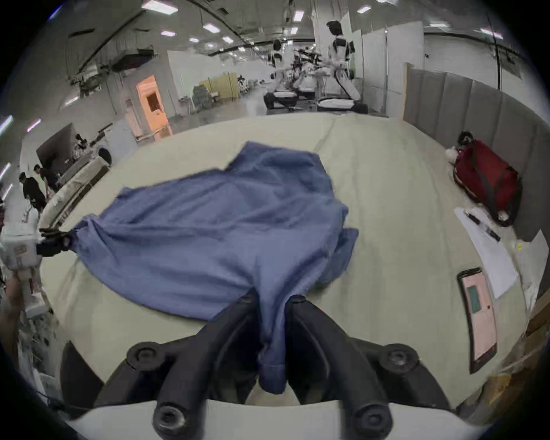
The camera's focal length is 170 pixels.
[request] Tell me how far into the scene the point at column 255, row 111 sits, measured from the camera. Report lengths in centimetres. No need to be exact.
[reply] around 342 centimetres
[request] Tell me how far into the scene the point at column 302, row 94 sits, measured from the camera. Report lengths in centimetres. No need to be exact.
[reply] around 356 centimetres
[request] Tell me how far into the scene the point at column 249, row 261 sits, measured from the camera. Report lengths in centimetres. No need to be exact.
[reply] around 17 centimetres
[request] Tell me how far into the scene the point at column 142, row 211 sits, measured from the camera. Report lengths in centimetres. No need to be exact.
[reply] around 31 centimetres
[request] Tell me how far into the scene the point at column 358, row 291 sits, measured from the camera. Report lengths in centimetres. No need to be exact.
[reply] around 17 centimetres
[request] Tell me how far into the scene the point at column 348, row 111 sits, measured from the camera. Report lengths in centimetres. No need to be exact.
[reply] around 179 centimetres
